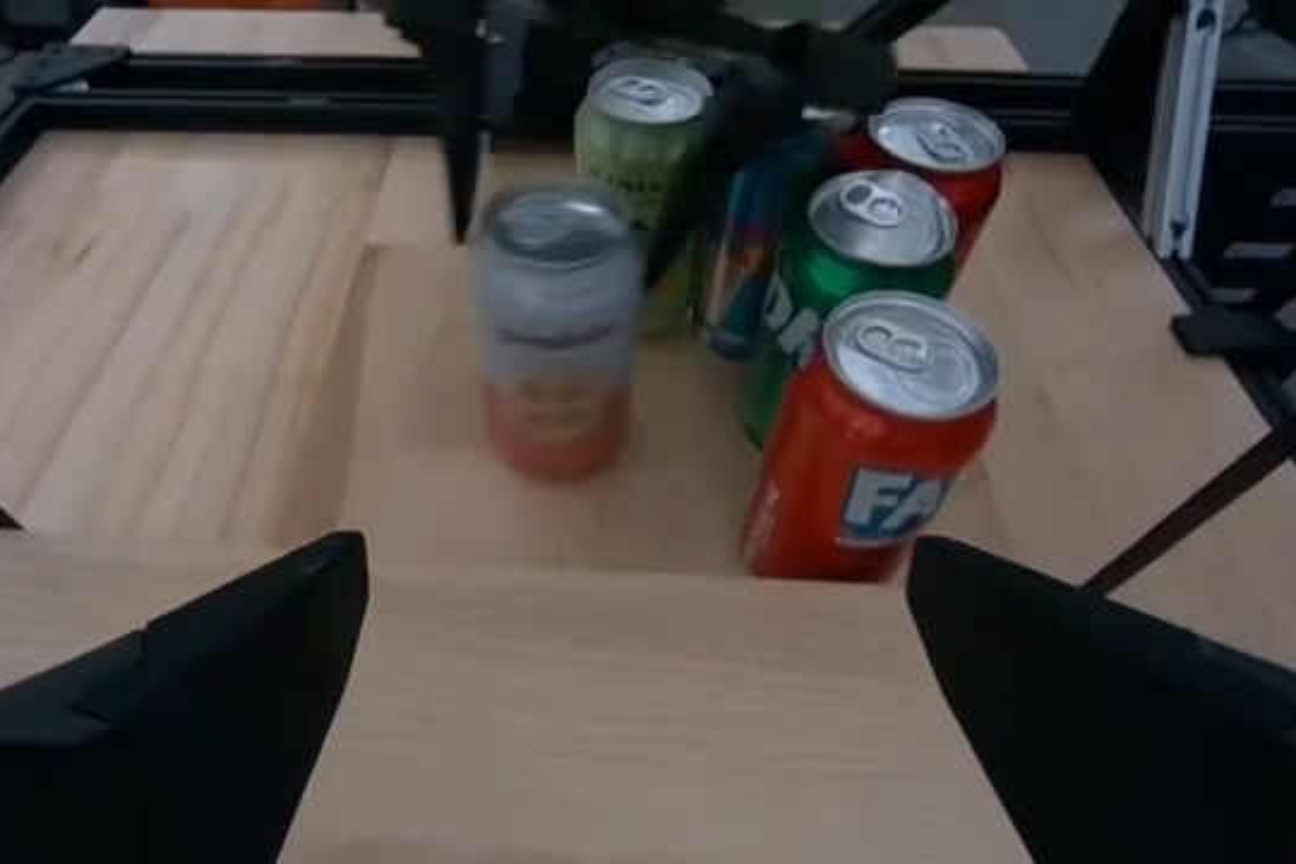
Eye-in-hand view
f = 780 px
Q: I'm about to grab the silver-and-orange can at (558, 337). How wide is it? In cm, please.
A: About 5.9 centimeters.
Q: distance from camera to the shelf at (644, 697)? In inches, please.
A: It's roughly 10.0 inches from the lens.
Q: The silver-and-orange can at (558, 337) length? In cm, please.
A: It measures roughly 12.9 centimeters.
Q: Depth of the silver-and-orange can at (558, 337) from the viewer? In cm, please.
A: Roughly 28.9 centimeters.
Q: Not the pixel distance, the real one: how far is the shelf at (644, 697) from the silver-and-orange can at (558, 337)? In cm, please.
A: Roughly 13.0 centimeters.
